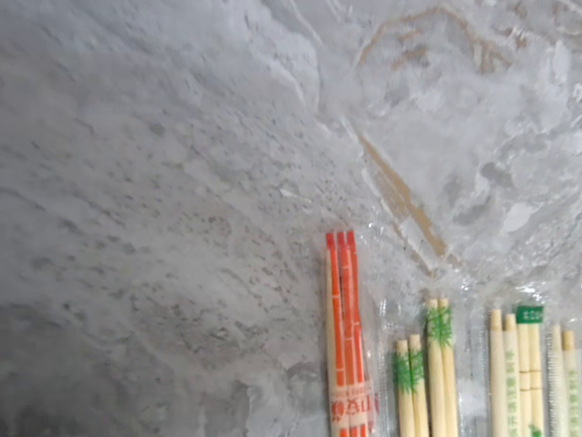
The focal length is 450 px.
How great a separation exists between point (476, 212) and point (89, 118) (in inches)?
4.63

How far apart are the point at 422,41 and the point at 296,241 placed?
0.263ft

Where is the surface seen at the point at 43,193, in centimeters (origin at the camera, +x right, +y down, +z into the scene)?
(-5.7, -0.5, 13.0)

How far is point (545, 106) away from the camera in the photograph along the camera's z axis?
0.541 ft

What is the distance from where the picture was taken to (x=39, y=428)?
0.12 m

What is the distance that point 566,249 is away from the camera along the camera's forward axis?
0.519ft

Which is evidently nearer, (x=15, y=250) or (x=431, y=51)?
(x=15, y=250)

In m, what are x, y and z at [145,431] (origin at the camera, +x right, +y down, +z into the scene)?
(-0.036, 0.052, 0.124)

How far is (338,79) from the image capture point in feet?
0.49

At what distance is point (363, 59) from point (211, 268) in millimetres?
79

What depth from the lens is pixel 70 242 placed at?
0.13 meters

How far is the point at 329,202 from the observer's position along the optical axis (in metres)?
0.14

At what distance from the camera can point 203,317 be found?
131 millimetres

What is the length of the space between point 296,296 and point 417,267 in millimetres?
41

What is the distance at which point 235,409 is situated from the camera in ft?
0.42

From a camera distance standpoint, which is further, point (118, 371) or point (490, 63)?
point (490, 63)

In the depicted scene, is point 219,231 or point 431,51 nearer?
point 219,231

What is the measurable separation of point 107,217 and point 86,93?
30mm

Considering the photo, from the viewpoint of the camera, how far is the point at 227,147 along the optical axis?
0.458ft

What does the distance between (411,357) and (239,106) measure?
0.09 meters

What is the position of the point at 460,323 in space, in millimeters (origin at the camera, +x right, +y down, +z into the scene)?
(58, 34, 145)
